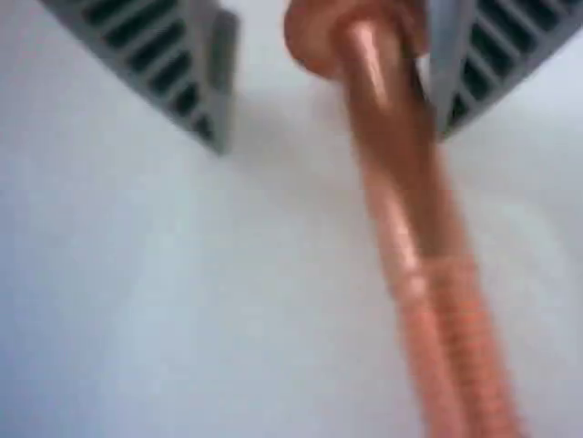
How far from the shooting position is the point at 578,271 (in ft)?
0.479

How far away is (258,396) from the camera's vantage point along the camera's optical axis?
185 mm

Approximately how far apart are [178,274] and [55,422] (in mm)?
122

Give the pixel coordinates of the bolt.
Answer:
(400,237)

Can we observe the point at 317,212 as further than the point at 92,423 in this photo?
No

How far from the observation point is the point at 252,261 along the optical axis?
158 millimetres

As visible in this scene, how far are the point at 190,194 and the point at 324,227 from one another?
0.170 ft

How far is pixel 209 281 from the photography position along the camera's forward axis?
0.532ft

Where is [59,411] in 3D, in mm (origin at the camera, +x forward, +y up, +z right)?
(207, -98, -111)

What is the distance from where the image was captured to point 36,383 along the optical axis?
0.199 metres

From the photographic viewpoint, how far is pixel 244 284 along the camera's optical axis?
0.528 ft

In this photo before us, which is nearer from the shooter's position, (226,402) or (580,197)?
(580,197)

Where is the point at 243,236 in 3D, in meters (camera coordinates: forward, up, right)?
(0.157, -0.009, -0.014)

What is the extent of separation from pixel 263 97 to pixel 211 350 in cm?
10.6

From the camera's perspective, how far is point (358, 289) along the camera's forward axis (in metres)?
0.156

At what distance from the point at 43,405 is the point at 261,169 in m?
0.167

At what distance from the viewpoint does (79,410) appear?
20.5cm
